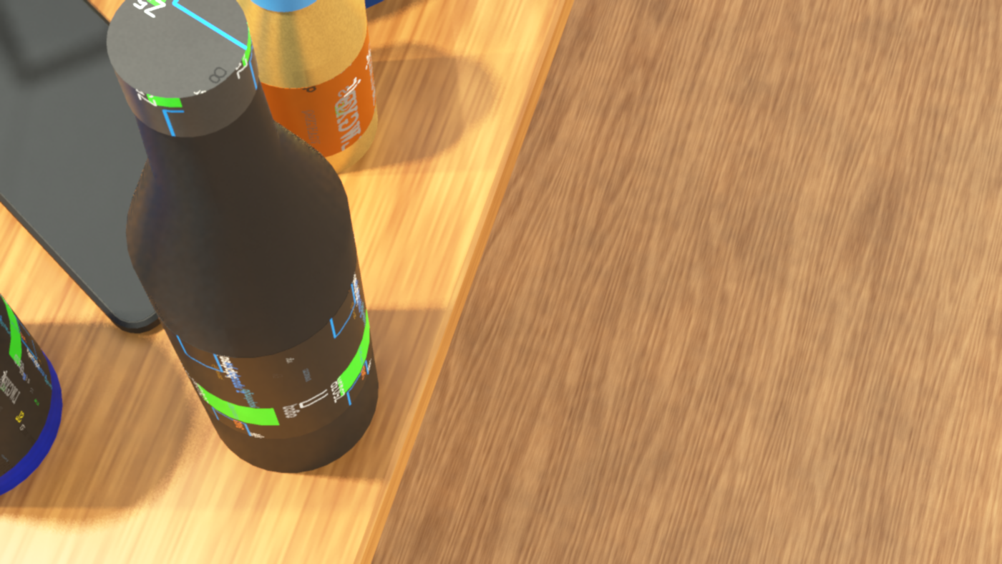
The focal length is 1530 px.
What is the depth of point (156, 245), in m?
0.39
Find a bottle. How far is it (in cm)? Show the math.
Pixel: (242, 241)
Edges: (128, 250), (350, 213)
Apparent size = √((350 - 128)² + (250 - 213)²) = 225 px
True size ≈ 5.9 cm
Depth = focal length × true size / apparent size = 1530 × 5.9 / 225 = 40.1 cm
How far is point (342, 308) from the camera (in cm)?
43.0
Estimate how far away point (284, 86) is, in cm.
51.0
